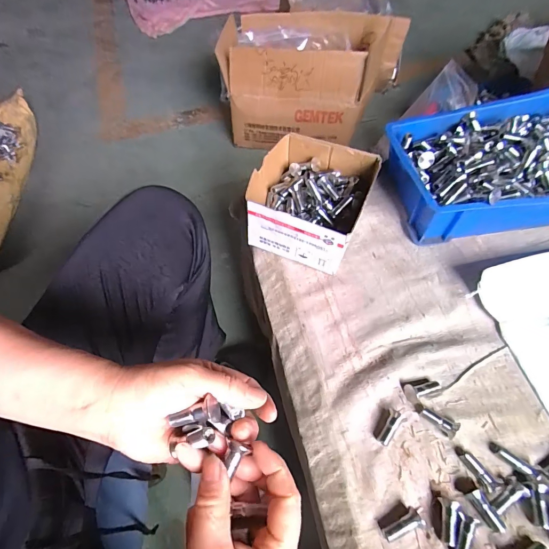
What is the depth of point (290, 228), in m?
0.427
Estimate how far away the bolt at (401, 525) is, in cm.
30.9
